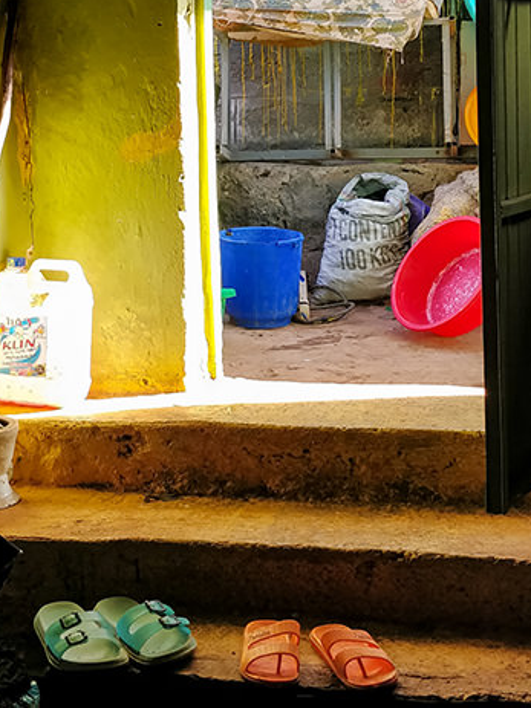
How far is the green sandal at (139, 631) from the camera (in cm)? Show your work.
Opposite edges: (96, 604), (194, 649)
Physical size ≈ 30.0 cm
Size in the image = sqrt((194 - 96)^2 + (649 - 604)^2) = 108 px
Focal length ≈ 890 px
Distance = focal length * physical size / size in the image = 890 * 30.0 / 108 = 247.2 cm
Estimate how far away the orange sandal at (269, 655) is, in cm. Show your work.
Opposite edges: (269, 619), (269, 683)
Physical size ≈ 17.1 cm
Size in the image = 683 - 619 = 64 px
Distance = focal length * physical size / size in the image = 890 * 17.1 / 64 = 237.8 cm
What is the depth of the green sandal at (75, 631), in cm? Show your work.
Opposite edges: (35, 614), (127, 663)
Physical size ≈ 28.3 cm
Size in the image = sqrt((127 - 35)^2 + (663 - 614)^2) = 104 px
Distance = focal length * physical size / size in the image = 890 * 28.3 / 104 = 242.2 cm
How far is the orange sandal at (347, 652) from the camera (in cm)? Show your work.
Opposite edges: (327, 624), (378, 687)
Physical size ≈ 21.5 cm
Size in the image = sqrt((378 - 327)^2 + (687 - 624)^2) = 81 px
Distance = focal length * physical size / size in the image = 890 * 21.5 / 81 = 236.2 cm
